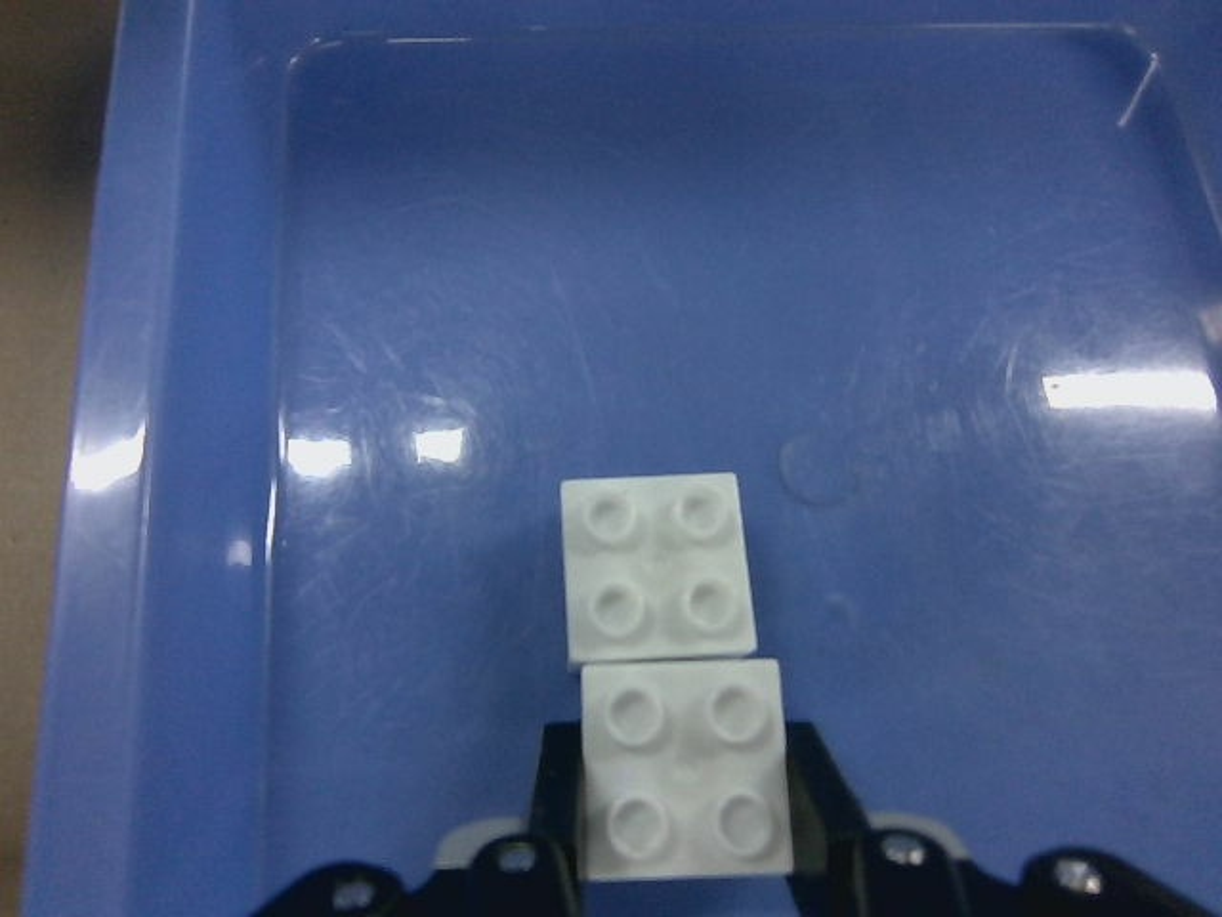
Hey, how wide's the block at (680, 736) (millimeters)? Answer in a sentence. The width across the block at (680, 736) works out to 31 mm.
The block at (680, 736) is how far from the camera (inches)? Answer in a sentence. From where the picture was taken, the block at (680, 736) is about 5.5 in away.
